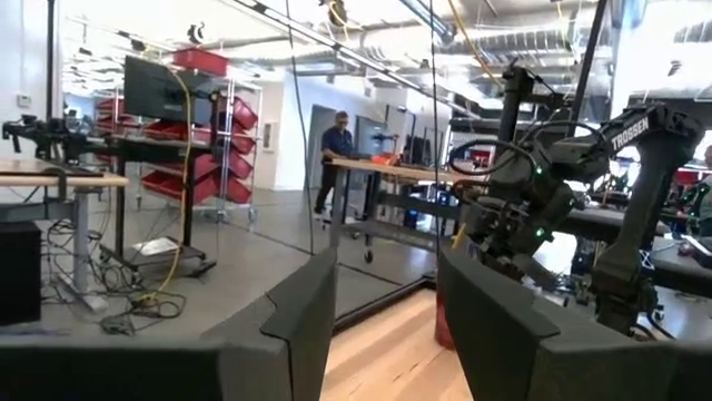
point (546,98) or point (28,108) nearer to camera Point (546,98)
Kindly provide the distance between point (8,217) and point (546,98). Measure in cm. Around 265 cm
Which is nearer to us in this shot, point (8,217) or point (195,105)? Point (8,217)
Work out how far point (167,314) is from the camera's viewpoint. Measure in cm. Around 228 cm
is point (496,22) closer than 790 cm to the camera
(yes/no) Yes
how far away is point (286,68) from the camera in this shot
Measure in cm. Around 532 cm
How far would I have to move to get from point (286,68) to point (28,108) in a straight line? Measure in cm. Around 307 cm
